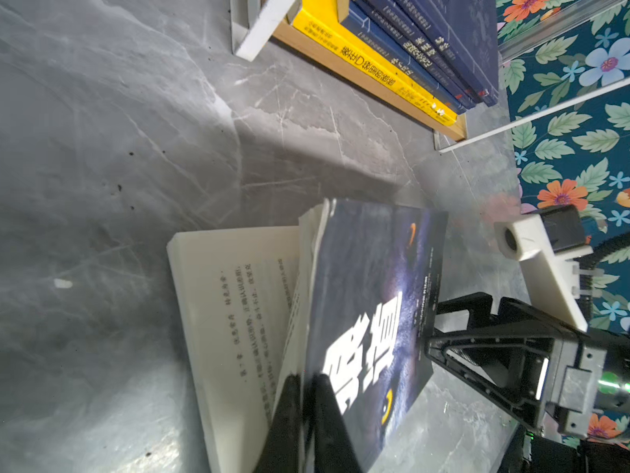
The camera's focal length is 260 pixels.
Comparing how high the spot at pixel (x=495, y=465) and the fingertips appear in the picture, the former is lower.
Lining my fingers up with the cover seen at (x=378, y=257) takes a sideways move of 0.033 meters right.
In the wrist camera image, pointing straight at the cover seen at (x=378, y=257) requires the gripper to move up.
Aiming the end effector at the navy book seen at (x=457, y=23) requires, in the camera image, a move up.
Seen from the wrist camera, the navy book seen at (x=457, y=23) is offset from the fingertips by 0.104 meters right.
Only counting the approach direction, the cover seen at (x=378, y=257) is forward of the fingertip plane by 0.053 meters.
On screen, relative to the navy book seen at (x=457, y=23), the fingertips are lower.
